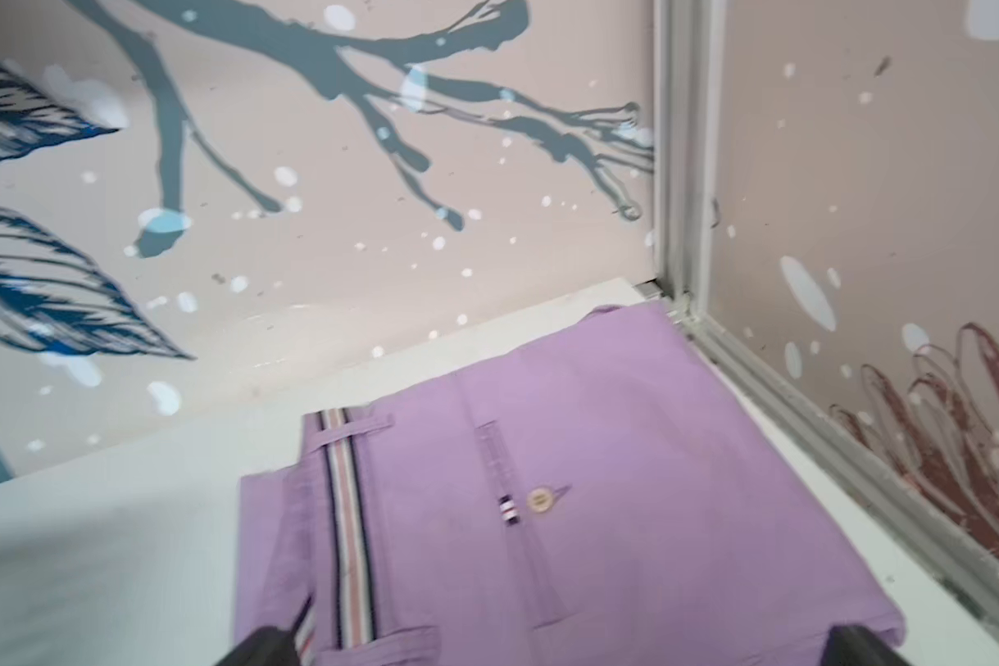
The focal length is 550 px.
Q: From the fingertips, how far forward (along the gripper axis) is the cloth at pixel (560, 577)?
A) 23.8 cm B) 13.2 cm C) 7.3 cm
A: B
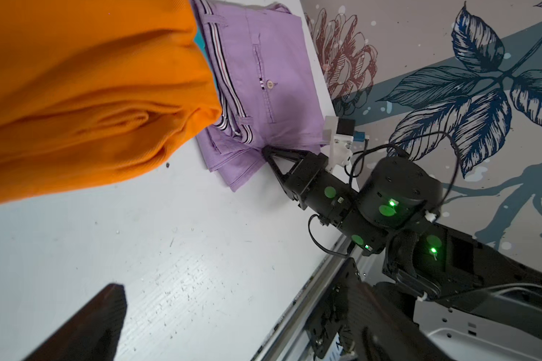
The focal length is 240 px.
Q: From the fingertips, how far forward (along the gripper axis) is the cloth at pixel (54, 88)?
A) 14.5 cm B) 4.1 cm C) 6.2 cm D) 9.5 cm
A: D
